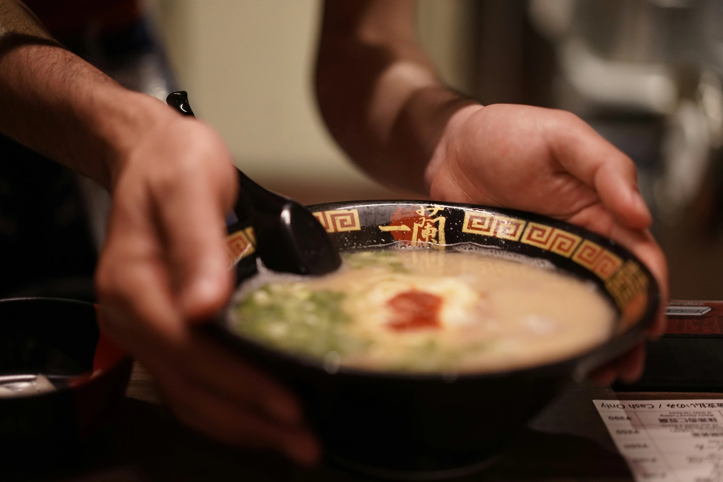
What's the depth to the black bowl rim near x=557, y=365? A rough figure will do. Tell me briefly. Roughly 43 cm from the viewpoint.
